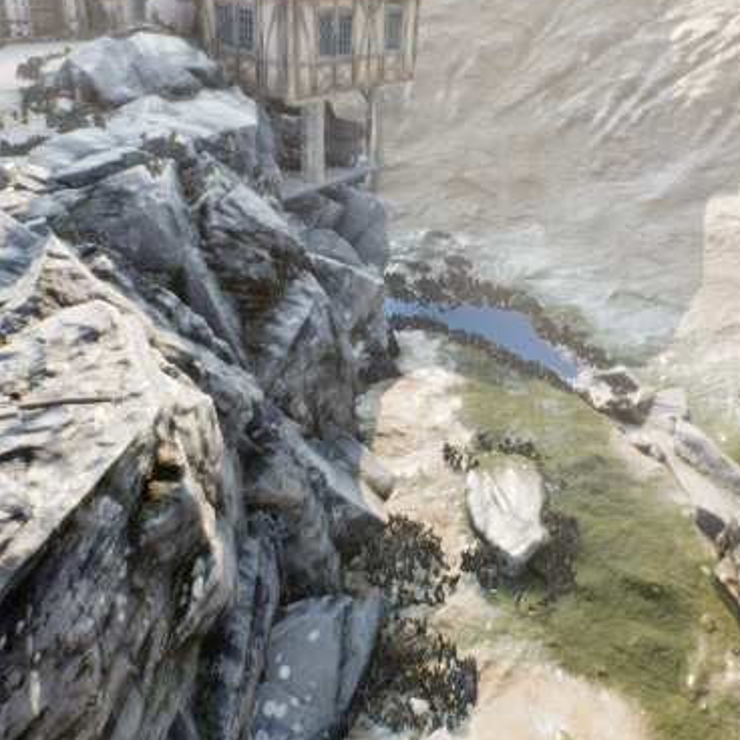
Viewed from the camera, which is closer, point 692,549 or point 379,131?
point 692,549

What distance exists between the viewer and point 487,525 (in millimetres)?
15976

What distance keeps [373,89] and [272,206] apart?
23.5 ft

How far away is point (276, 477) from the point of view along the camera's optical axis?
11.2 metres

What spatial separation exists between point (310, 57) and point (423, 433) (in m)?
11.5

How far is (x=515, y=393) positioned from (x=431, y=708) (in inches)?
464

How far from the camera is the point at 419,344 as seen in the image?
24618mm

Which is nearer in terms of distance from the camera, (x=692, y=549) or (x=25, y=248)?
(x=25, y=248)

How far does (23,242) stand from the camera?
32.4ft

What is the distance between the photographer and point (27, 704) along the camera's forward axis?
18.5 feet

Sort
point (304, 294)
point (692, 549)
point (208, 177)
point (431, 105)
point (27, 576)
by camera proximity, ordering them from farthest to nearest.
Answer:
point (431, 105)
point (692, 549)
point (304, 294)
point (208, 177)
point (27, 576)

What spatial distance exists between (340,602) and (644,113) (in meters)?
35.6

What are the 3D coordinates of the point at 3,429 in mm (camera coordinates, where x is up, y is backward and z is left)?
(-446, -6314, 3195)

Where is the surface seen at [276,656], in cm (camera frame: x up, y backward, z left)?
(-440, -1138, 138)

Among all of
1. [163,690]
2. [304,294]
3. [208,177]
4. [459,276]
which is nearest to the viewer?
[163,690]

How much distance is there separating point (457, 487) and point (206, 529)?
10.4 m

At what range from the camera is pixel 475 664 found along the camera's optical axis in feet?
42.2

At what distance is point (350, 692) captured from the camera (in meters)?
12.2

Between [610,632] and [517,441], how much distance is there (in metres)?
5.86

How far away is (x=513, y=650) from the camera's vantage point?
44.6 ft

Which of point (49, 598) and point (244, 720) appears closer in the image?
point (49, 598)

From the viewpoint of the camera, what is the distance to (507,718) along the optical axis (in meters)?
12.2

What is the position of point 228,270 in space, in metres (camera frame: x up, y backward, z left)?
(2.14, -13.55, 2.86)
